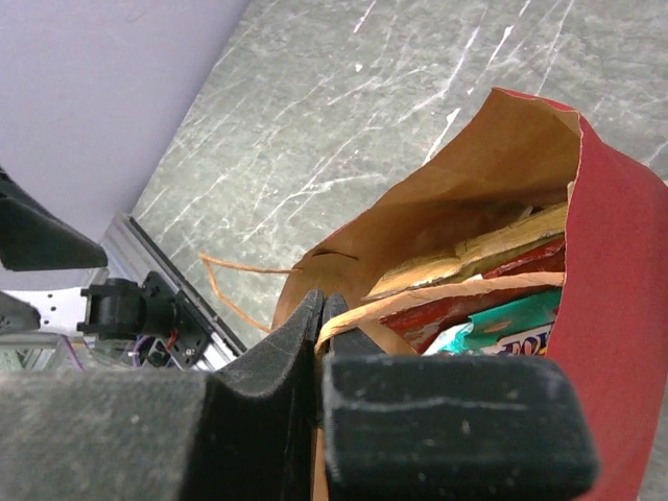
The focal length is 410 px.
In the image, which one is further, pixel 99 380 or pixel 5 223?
pixel 5 223

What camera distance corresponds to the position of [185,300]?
2.215 feet

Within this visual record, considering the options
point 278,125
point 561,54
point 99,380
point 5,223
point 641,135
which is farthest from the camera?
point 278,125

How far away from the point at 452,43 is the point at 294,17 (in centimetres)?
30.6

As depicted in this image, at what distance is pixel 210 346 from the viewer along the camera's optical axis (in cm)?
63.2

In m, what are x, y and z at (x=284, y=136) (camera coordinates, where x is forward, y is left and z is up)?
(0.648, 0.091, 0.176)

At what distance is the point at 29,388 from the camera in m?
0.032

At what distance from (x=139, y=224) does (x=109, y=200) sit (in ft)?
0.266

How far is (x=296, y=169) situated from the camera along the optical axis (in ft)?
2.035

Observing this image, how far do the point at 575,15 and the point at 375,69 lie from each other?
9.87 inches

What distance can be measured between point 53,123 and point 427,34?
61.8 cm

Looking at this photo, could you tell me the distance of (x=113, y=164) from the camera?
0.782 meters

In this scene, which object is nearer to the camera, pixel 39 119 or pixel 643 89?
pixel 643 89

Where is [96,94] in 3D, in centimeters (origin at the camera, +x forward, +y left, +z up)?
(70.1, 42.3, 26.4)

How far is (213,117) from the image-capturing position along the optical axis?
75.0 cm

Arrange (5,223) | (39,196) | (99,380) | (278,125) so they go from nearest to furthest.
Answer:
1. (99,380)
2. (5,223)
3. (278,125)
4. (39,196)

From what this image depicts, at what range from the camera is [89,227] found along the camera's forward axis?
81.2cm

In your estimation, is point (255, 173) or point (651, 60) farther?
point (255, 173)

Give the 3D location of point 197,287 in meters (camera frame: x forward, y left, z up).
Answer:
(0.676, 0.238, -0.066)

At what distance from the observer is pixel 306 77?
651 millimetres

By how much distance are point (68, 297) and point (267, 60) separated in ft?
1.596

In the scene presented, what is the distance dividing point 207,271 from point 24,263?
40.0 cm

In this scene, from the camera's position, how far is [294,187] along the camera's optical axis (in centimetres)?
61.5
